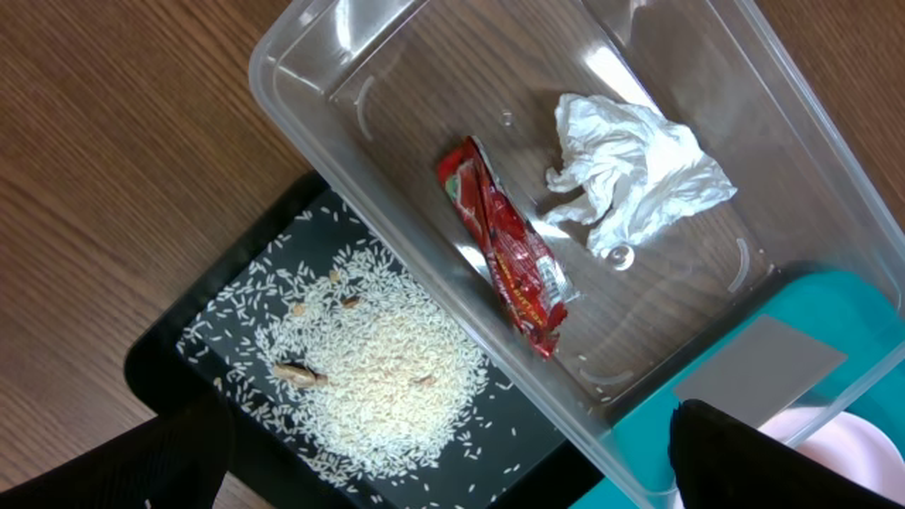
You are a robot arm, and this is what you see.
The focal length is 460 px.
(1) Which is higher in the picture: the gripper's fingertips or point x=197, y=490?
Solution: In the picture, the gripper's fingertips appear higher than point x=197, y=490.
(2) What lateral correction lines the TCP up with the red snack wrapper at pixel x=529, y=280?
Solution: 4.6 centimetres right, more or less.
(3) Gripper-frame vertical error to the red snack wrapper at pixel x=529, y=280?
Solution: The up/down move of the end effector in its own frame that lines it up with the red snack wrapper at pixel x=529, y=280 is 6.6 centimetres down.
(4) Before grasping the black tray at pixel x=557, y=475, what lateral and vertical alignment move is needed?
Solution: 7.5 centimetres right and 21.7 centimetres down to line up with the black tray.
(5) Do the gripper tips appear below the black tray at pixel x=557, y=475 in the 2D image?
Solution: No.
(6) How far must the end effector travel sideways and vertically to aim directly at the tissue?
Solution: The move is 10.4 centimetres right and 0.2 centimetres up.
